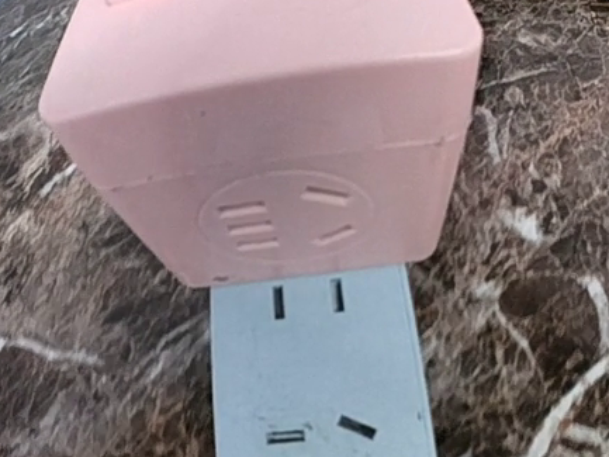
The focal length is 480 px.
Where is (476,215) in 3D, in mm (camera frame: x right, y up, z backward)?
(51, 4, -137)

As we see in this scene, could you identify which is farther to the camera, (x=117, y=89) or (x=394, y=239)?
(x=394, y=239)

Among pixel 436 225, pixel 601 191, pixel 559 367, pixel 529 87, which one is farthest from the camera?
pixel 529 87

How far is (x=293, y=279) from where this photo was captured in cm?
10.2

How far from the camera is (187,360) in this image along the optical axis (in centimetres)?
12.8

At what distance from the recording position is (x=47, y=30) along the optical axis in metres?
0.223

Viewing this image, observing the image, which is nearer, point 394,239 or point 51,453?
point 394,239

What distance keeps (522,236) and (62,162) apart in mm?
165

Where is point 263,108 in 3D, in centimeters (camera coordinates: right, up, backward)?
(-0.5, 1.5, -6.0)

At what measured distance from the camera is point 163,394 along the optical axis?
0.406ft

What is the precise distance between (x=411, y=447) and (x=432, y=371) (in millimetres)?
37

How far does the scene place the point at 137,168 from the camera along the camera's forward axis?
0.220 ft

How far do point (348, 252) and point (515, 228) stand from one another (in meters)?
0.067

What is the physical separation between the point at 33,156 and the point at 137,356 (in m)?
0.103

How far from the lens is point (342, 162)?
2.73 inches

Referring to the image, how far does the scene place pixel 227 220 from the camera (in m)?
0.080

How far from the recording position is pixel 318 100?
0.059m
